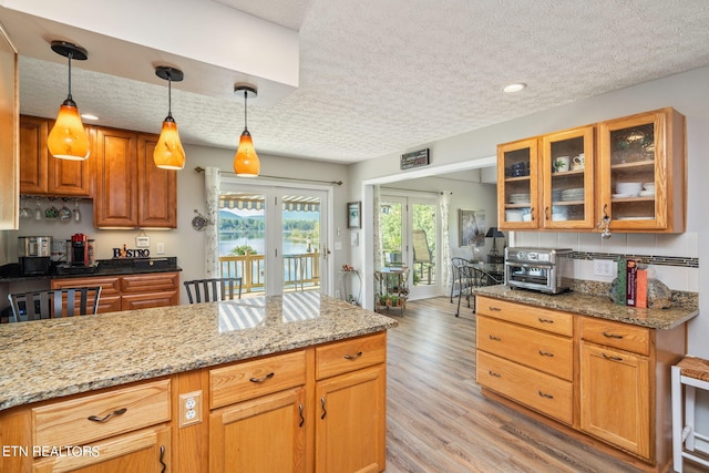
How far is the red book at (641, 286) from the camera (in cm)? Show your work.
Endpoints: (641, 269), (641, 308)
Actual span ≈ 26.0 cm
Span in the image = 308 − 269 = 39 px
Focal length ≈ 330 px
Distance from the camera = focal length × actual span ÷ span in the image = 330 × 26.0 ÷ 39 = 220.0 cm
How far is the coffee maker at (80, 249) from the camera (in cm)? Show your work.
Endpoints: (79, 233), (79, 265)
Actual span ≈ 34.5 cm
Span in the image = 265 − 233 = 32 px
Distance from the camera = focal length × actual span ÷ span in the image = 330 × 34.5 ÷ 32 = 355.8 cm
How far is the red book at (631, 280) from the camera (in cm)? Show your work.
Endpoints: (632, 259), (630, 306)
Actual span ≈ 31.7 cm
Span in the image = √((632 − 630)² + (306 − 259)²) = 47 px
Distance from the camera = focal length × actual span ÷ span in the image = 330 × 31.7 ÷ 47 = 222.6 cm
